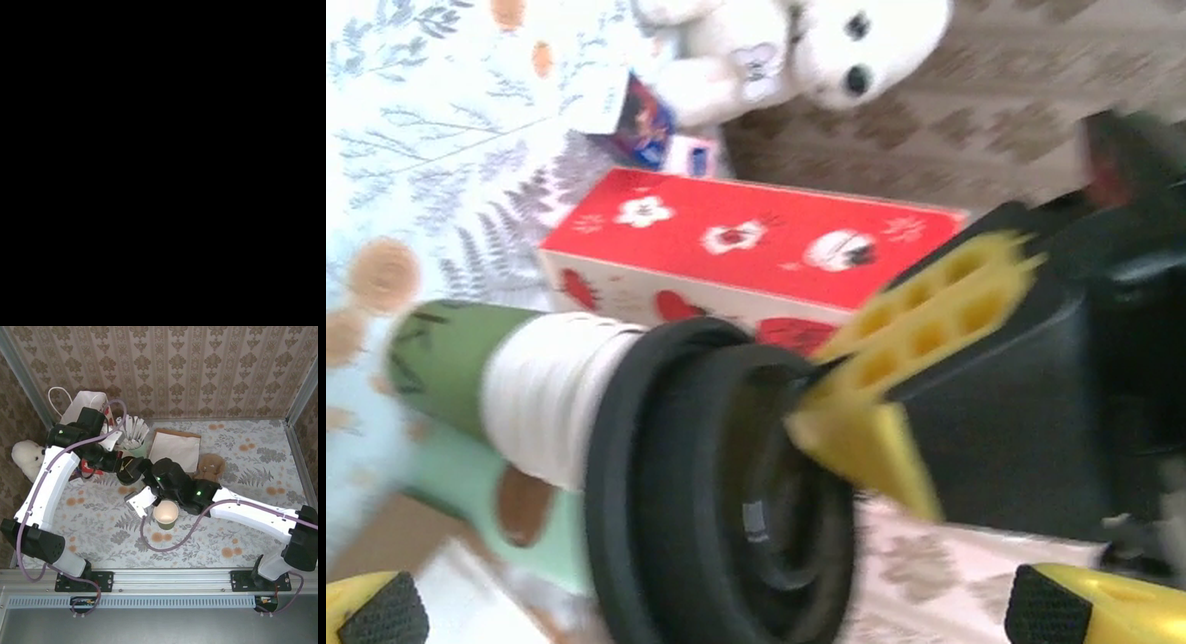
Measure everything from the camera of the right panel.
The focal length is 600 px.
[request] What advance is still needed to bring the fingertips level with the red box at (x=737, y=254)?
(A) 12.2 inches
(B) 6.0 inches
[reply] (A)
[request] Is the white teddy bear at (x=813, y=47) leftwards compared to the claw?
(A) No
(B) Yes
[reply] (A)
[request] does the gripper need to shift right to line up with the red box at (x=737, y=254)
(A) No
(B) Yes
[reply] (B)
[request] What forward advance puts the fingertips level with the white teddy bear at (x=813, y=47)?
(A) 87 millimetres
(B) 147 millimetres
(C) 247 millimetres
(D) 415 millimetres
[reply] (D)
